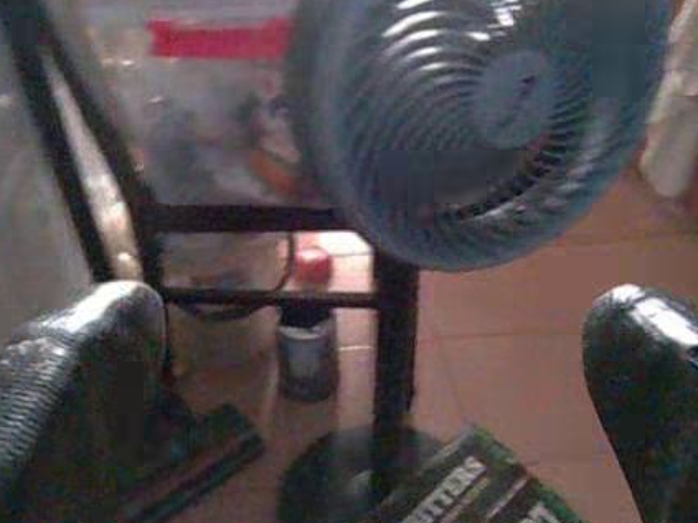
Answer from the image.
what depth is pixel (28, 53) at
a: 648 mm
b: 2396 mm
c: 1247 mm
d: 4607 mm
a: 648 mm
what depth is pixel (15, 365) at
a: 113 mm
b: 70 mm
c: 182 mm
b: 70 mm
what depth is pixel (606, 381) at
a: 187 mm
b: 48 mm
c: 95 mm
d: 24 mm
c: 95 mm
